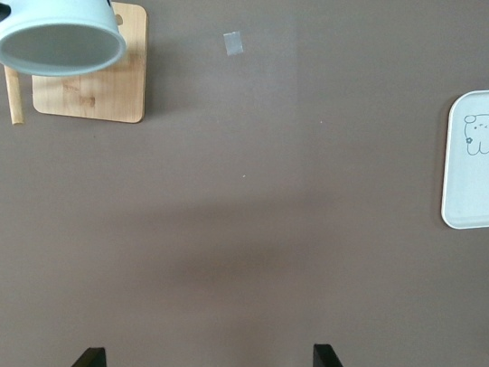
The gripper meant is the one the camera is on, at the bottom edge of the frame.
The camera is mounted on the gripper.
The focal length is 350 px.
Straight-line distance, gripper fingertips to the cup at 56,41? 30.1 cm in a straight line.
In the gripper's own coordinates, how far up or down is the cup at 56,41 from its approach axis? Go 20.8 cm up.
